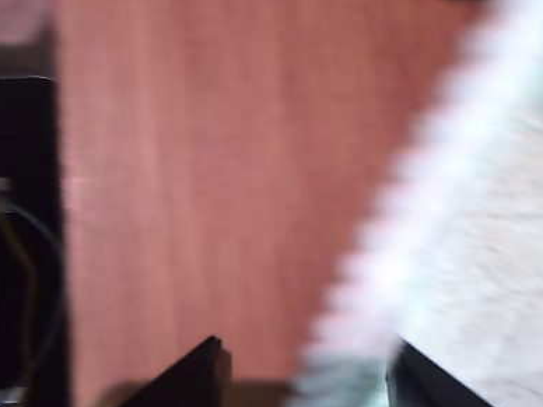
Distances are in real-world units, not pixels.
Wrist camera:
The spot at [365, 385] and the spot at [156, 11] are eleven centimetres apart.
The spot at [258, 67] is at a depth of sixteen centimetres.
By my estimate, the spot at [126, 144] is fifteen centimetres from the camera.
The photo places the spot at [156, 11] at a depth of sixteen centimetres.
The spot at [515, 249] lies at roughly sixteen centimetres from the camera.
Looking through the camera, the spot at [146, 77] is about sixteen centimetres away.
